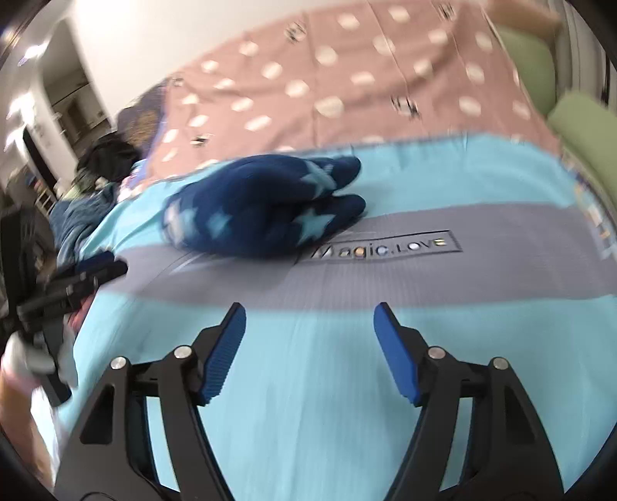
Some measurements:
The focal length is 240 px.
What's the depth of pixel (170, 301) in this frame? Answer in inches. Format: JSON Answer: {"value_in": 8.9}
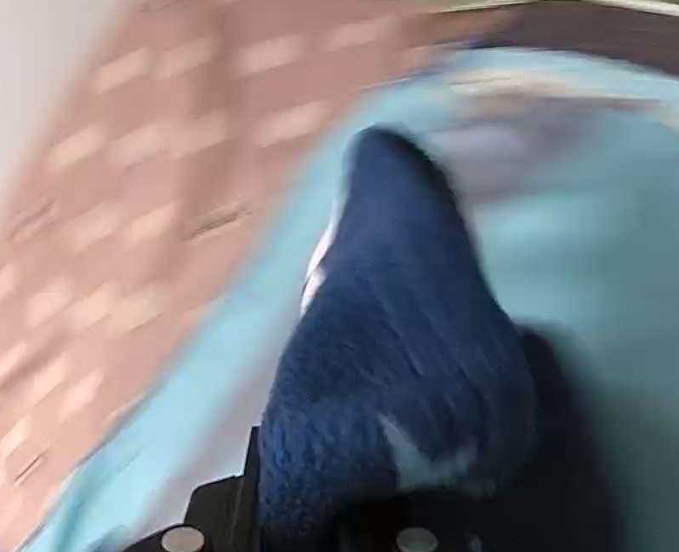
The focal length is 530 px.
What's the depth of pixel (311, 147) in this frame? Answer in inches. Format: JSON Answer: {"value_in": 30.6}
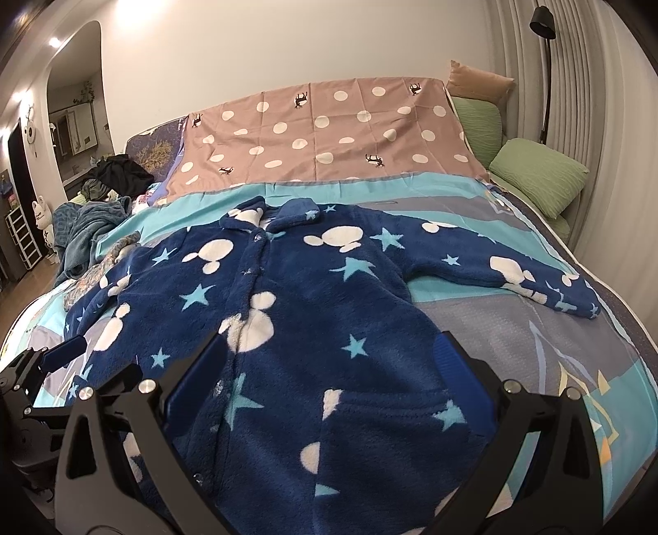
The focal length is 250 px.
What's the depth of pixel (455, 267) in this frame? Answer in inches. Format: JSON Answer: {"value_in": 11.4}
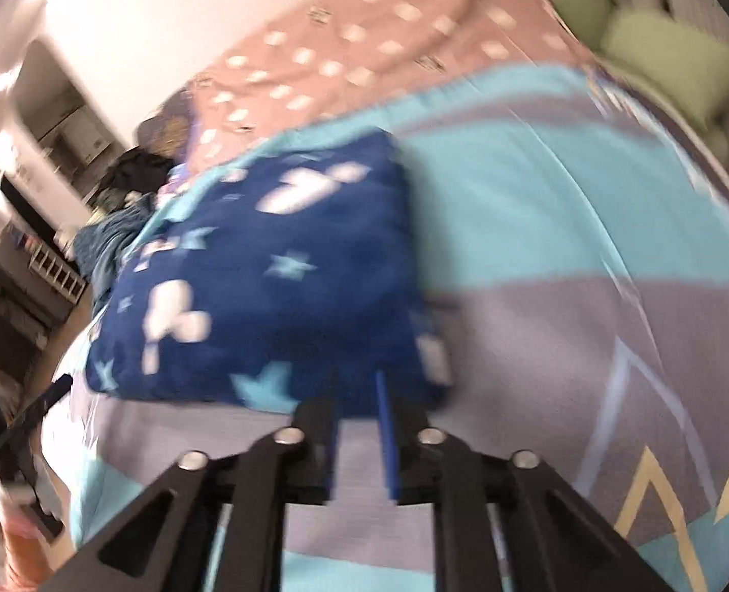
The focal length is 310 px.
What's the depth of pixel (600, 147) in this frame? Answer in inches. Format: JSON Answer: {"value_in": 10.3}
